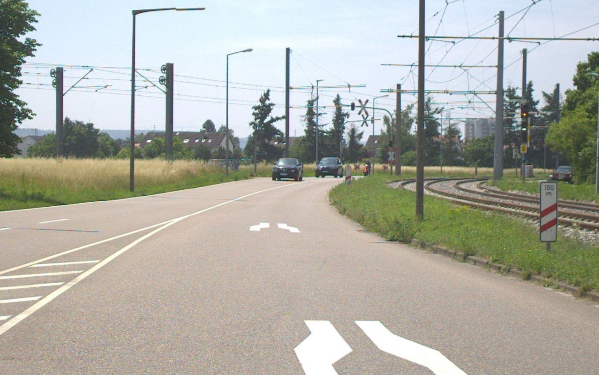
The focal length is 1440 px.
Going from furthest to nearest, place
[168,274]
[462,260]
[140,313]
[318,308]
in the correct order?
[462,260] → [168,274] → [318,308] → [140,313]

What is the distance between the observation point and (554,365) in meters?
11.9

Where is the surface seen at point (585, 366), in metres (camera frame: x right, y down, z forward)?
(2.35, 1.46, 11.90)

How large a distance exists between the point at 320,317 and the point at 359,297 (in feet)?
8.53

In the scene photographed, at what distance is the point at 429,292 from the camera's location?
18.6 m

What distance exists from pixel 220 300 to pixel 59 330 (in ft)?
11.9

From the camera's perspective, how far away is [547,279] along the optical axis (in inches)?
818

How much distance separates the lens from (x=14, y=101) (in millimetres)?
53991

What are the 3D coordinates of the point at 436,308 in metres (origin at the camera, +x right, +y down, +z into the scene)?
(1.58, 1.38, 16.65)

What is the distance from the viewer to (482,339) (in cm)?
1366

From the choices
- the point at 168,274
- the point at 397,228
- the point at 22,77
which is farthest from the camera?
the point at 22,77

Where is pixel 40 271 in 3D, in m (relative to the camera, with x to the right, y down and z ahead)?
(-3.83, 1.23, 21.23)

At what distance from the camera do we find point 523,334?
1408 cm

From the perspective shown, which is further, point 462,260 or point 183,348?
point 462,260

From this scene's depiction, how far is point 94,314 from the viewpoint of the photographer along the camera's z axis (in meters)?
15.2

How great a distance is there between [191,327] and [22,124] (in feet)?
137

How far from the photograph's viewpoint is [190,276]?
2089cm

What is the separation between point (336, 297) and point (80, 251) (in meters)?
9.12

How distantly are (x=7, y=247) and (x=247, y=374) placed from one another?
52.4 ft

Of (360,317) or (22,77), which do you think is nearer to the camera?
(360,317)

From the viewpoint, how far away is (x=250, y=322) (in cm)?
1476

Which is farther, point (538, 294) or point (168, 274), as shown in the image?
point (168, 274)

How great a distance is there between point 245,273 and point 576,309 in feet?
20.0
